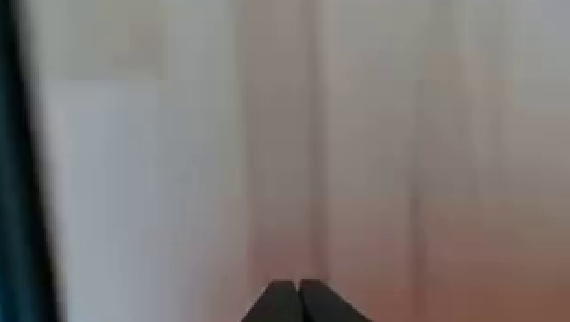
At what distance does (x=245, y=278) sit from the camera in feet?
0.618

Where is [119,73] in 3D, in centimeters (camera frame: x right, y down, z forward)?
(-5.2, -2.7, 18.8)

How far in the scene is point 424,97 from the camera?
17.0cm

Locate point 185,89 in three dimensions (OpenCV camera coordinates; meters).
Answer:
(-0.030, -0.021, 0.184)

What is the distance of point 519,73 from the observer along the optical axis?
164 millimetres

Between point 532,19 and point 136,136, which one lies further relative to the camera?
point 136,136

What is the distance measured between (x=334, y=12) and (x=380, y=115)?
31mm

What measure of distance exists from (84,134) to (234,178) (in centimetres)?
5.3

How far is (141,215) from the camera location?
0.193 metres

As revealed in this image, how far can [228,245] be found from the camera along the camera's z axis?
0.618ft

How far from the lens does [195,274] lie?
7.57 inches

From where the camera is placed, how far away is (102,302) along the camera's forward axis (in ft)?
0.661

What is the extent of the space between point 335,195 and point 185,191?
0.154ft

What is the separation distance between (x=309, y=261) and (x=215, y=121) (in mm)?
51

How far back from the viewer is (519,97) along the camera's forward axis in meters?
0.165

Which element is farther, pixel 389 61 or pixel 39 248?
pixel 39 248

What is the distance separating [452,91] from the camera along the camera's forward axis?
168 millimetres

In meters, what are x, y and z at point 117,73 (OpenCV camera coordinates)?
(-0.052, -0.027, 0.188)

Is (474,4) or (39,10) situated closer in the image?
(474,4)

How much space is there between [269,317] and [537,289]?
11.4cm

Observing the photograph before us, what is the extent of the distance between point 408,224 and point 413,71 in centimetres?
4.3
